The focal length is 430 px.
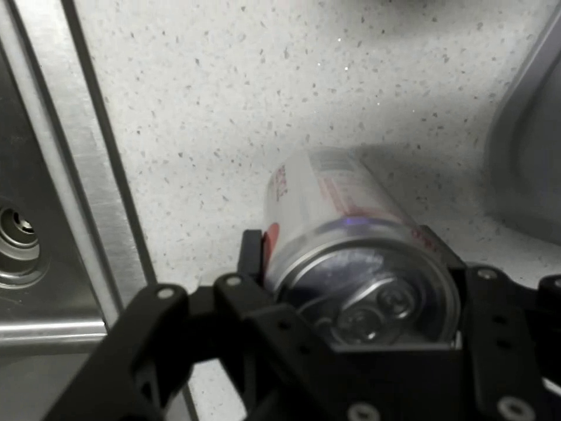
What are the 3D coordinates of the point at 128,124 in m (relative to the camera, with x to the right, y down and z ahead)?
(-0.088, -0.050, 0.243)

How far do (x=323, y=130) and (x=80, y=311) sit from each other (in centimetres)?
36.2

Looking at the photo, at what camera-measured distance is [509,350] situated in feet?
0.284

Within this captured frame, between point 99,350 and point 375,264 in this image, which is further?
point 375,264

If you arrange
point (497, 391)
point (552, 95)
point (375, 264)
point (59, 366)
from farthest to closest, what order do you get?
point (59, 366), point (552, 95), point (375, 264), point (497, 391)

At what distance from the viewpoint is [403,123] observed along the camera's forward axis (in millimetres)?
236

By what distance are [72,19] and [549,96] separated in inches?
9.85

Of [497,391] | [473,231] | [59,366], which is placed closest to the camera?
[497,391]

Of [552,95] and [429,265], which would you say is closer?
[429,265]

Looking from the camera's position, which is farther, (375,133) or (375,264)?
(375,133)

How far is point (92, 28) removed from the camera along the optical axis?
22.1 centimetres

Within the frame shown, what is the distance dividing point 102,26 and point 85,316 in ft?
1.115

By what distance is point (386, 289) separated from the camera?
0.428 feet

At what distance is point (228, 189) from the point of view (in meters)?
0.258

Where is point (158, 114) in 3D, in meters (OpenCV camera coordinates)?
(-0.070, -0.055, 0.240)

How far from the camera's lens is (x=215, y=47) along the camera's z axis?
8.76 inches

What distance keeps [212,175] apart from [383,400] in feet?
0.651

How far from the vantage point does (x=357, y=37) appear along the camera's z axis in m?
0.218

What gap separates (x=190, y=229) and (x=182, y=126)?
67mm

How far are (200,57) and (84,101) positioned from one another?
0.072 m

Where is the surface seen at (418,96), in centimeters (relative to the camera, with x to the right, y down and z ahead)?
(7.3, -6.1, 22.9)

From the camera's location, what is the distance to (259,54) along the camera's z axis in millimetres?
224

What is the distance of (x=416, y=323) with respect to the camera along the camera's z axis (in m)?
0.137
